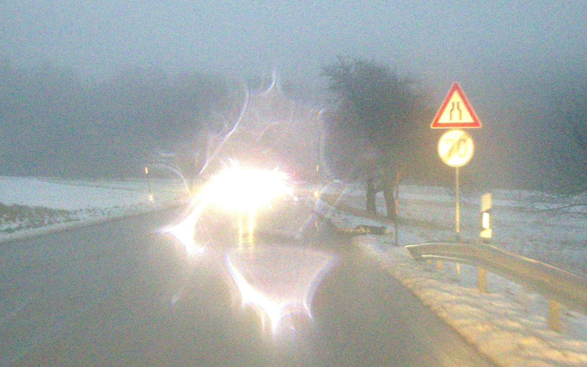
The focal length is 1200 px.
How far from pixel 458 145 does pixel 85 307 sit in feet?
25.6

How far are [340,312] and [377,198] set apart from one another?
6.33m

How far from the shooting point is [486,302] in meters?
13.2

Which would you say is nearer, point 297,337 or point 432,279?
point 297,337

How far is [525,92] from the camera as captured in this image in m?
18.5

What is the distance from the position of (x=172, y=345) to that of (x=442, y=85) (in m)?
9.58

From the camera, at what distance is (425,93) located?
61.6 feet

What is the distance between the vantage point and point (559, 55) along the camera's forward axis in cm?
1834

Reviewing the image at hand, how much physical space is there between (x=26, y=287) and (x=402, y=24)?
7.20 meters

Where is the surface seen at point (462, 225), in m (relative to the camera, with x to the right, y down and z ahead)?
(2.09, 0.52, 14.78)

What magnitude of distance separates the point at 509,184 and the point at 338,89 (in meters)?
4.71

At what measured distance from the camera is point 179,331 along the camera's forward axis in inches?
445

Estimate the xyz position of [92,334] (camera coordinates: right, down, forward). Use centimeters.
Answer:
(-185, 138, 1100)

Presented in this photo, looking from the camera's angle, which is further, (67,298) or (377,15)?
(377,15)

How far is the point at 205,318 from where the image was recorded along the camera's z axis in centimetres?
1209

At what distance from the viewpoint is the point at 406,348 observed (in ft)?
33.3

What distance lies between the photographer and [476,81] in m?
18.6

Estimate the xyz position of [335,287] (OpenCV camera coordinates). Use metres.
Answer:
(0.53, 1.31, 15.05)

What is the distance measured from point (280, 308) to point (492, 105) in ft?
22.6

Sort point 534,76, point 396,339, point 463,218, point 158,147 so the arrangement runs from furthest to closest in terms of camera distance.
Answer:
point 158,147
point 534,76
point 463,218
point 396,339

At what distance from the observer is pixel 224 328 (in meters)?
11.3

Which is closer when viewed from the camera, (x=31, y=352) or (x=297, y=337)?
(x=31, y=352)

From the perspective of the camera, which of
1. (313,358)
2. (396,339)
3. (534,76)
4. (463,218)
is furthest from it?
(534,76)
